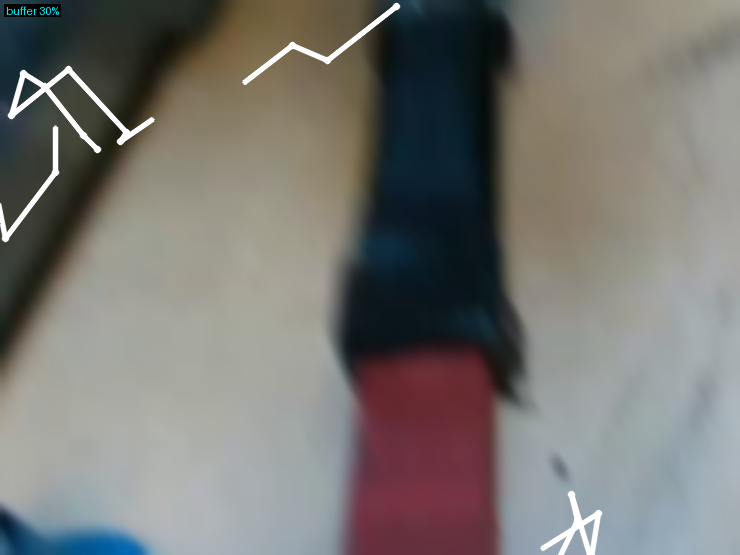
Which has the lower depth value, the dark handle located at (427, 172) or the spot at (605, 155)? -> The dark handle located at (427, 172)
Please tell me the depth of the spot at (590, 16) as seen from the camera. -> 39.8 centimeters
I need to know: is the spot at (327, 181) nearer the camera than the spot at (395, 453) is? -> No
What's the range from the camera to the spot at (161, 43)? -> 40.1 centimeters
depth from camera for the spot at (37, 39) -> 35.8 centimeters
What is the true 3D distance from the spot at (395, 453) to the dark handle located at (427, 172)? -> 4.9 centimeters
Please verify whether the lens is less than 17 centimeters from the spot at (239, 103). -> No
